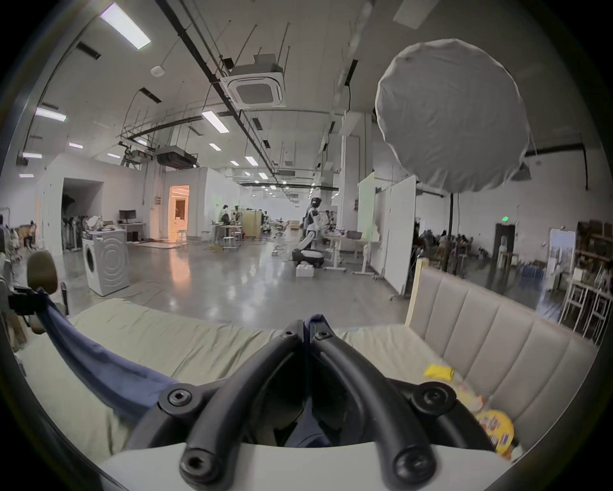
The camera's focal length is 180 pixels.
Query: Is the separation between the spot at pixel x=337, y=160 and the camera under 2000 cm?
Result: Yes
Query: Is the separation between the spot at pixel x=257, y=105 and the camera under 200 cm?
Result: No
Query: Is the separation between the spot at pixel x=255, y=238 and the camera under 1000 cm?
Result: Yes
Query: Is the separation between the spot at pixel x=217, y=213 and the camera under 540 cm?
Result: No
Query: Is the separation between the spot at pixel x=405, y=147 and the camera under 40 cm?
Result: No
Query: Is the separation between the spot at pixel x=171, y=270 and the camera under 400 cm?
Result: Yes
